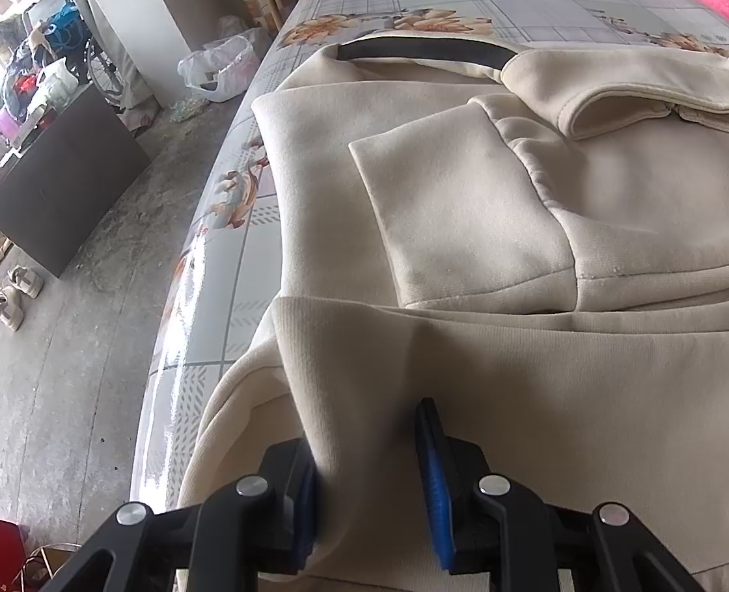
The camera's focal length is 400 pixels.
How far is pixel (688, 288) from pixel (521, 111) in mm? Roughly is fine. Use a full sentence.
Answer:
Between pixel (688, 288) and pixel (521, 111), the distance is 121 mm.
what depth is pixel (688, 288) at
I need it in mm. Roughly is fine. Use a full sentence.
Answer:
The camera sees pixel (688, 288) at a depth of 109 mm.
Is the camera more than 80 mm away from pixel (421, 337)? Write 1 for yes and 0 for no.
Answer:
1
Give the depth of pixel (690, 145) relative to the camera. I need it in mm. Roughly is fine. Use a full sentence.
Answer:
From the viewpoint of this photo, pixel (690, 145) is 157 mm away.
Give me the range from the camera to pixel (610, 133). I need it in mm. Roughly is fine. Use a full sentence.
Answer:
Measured from the camera, pixel (610, 133) is 174 mm away.
